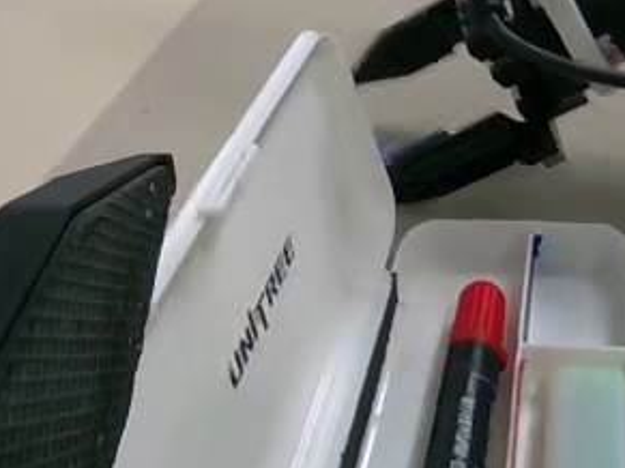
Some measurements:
Estimate the real-world distance between the spot at (99,282) and the spot at (312,387). No need to be exact.
19 cm.

Measure how far the spot at (576,413) and the spot at (604,211) are from each other. No need to be exact.
11 cm.

quick q: the spot at (604,211) under 78 cm from the cam? Answer yes or no.
Yes.

How far do you reckon the spot at (33,288) is from the spot at (308,366)? No need to be exact.
20 cm.

